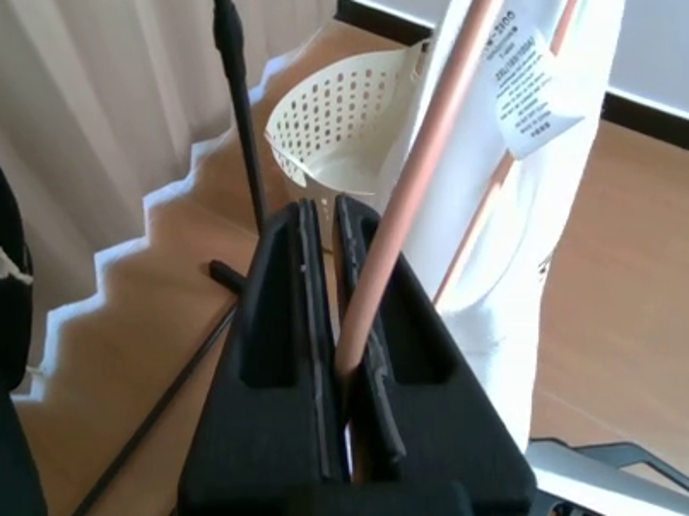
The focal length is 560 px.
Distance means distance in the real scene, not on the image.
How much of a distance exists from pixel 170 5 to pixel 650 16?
42.54 inches

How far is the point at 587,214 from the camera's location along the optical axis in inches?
57.82

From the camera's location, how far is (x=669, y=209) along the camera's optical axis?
4.825ft

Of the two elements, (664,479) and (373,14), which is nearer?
(664,479)

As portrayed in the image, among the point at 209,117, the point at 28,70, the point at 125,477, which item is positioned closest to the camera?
the point at 28,70

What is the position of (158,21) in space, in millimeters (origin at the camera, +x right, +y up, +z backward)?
(-380, 484, -1082)

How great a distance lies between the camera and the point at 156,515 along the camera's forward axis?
1102 mm

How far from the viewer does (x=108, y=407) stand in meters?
1.203

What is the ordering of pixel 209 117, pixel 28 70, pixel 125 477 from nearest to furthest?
pixel 28 70, pixel 125 477, pixel 209 117

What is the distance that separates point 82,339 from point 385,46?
119.8 centimetres

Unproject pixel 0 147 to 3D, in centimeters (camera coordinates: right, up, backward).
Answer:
(-61.1, 19.7, -91.7)

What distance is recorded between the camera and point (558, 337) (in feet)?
4.294

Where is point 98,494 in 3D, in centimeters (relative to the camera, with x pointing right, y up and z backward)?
(-51.2, -49.3, -111.2)

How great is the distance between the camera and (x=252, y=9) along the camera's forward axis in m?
1.371

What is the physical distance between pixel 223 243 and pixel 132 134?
35.9 centimetres

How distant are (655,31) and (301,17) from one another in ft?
2.923

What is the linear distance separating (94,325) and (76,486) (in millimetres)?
366

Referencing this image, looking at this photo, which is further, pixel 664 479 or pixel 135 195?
pixel 135 195

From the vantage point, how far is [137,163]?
1289 mm

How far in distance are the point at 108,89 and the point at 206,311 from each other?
0.551m

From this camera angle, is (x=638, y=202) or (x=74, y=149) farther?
(x=638, y=202)

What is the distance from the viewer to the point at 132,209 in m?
1.302

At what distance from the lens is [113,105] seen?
1.113 m
